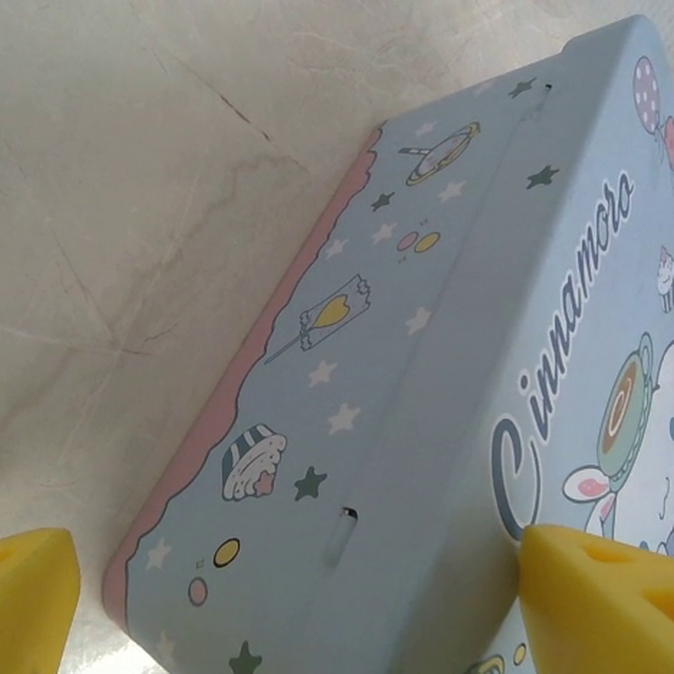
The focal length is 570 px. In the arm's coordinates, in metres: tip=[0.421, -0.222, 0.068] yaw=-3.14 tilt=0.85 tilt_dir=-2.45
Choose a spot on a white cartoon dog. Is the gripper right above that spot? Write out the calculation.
White cartoon dog: at (646, 486)
Where the gripper would land: (293, 559)
Error right in the picture: about 0.087 m
Error up in the picture: about 0.004 m
Picture right, in the arm's axes = (cos(yaw), sin(yaw)) = (cos(-3.14), sin(-3.14)) = (-1.000, -0.002)
Picture up, in the arm's axes = (-sin(yaw), cos(yaw)) = (0.002, -1.000)
Move = error right * picture right + error up * picture up = 0.087 * (-1.000, -0.002) + 0.004 * (0.002, -1.000) = (-0.087, -0.004) m
Goal = tip + move = (0.421, -0.222) + (-0.087, -0.004) = (0.334, -0.226) m
Length of the move = sqrt((-0.087)^2 + (-0.004)^2) = 0.087 m
Lined up (within 0.02 m)? 0.087 >= 0.02, so no
